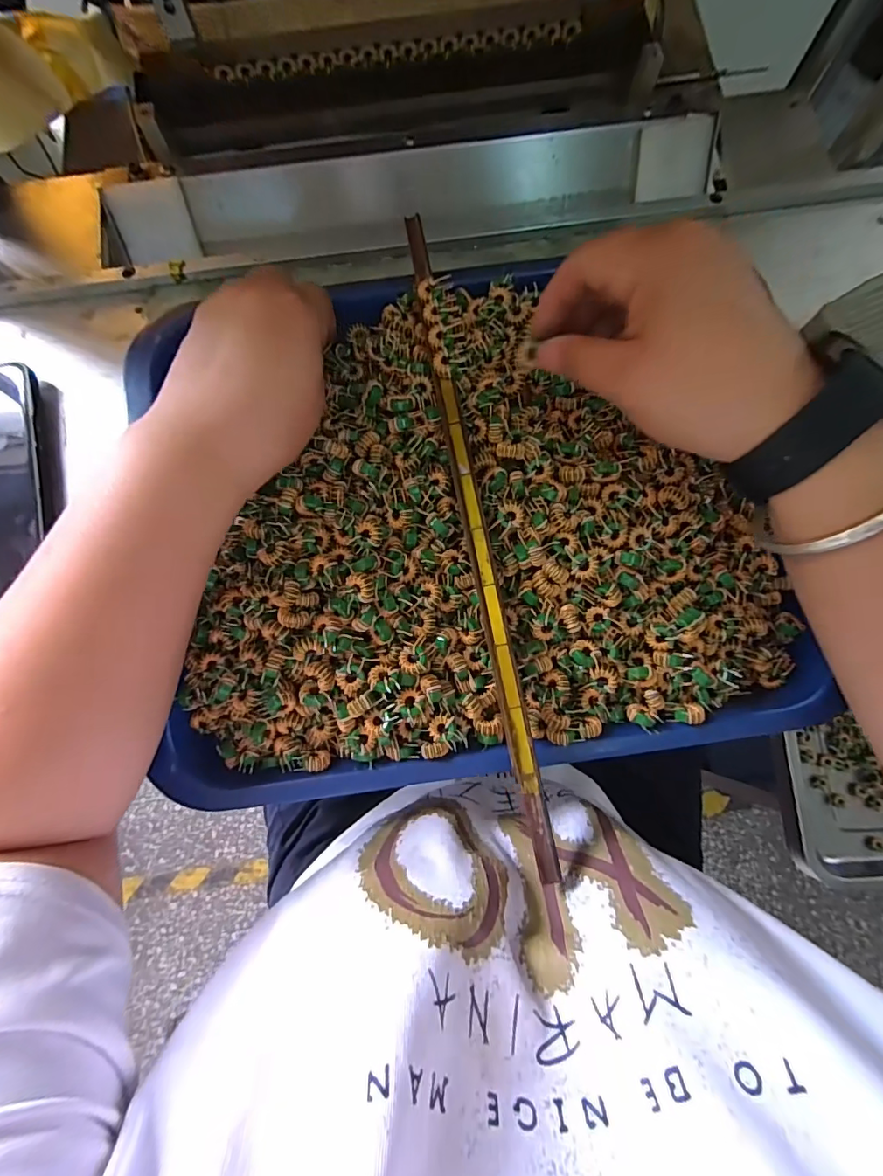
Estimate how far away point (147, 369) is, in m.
0.247
